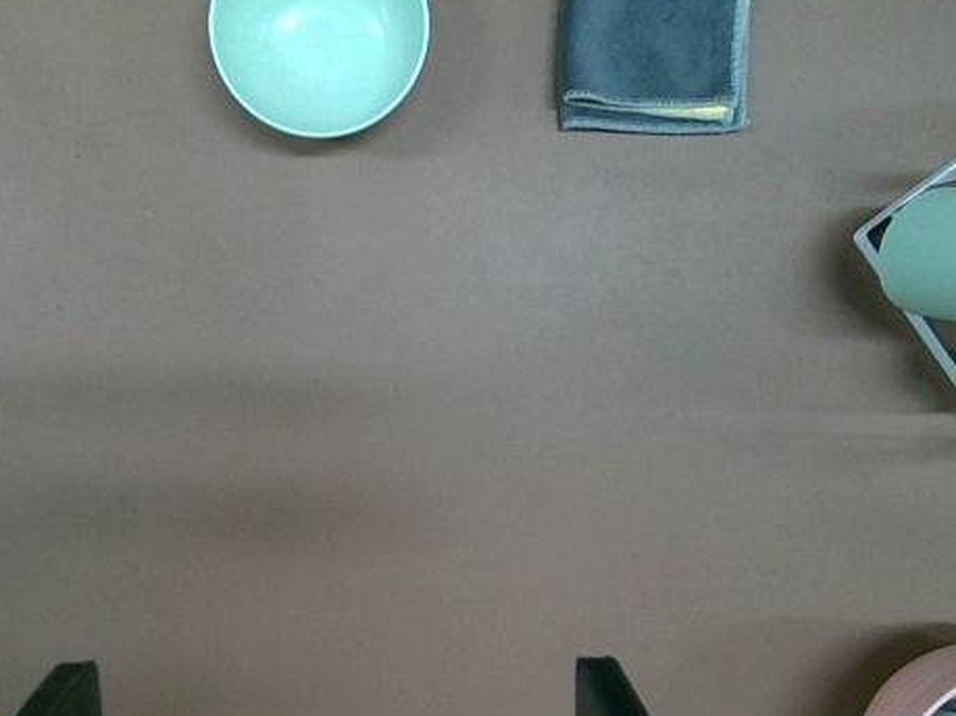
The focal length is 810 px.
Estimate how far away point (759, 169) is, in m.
0.543
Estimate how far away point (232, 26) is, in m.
0.517
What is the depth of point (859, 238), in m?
0.527
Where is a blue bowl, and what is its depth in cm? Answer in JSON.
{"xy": [317, 9], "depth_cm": 53.5}
